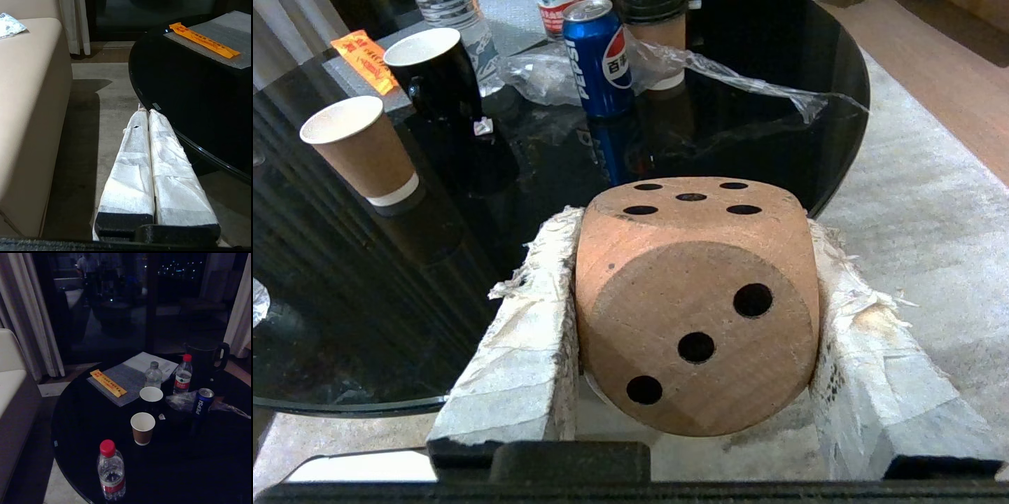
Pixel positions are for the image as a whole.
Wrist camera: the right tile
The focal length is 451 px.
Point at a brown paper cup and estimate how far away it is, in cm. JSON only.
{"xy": [359, 150], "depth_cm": 44.0}
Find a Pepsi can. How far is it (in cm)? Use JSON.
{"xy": [599, 62], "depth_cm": 49.5}
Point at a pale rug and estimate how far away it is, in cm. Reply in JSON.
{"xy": [942, 280], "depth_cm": 82.6}
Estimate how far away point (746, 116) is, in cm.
51.0
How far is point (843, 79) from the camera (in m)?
0.525
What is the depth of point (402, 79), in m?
0.508
